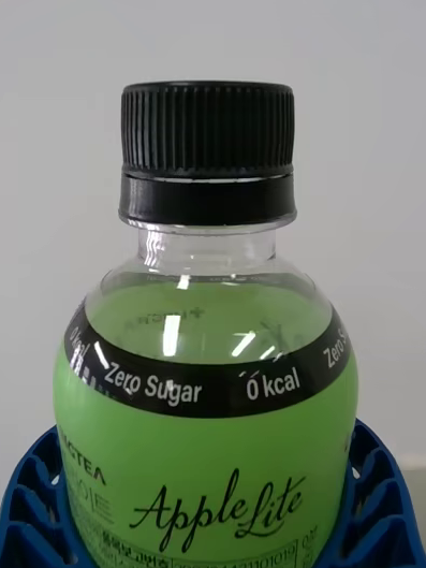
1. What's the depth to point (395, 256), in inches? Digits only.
11.2
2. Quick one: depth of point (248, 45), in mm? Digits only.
280
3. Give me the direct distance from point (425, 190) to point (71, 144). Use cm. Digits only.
24.9
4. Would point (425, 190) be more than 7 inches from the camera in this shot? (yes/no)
Yes.
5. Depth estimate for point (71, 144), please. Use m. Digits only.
0.300
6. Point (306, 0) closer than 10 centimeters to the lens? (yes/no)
No.
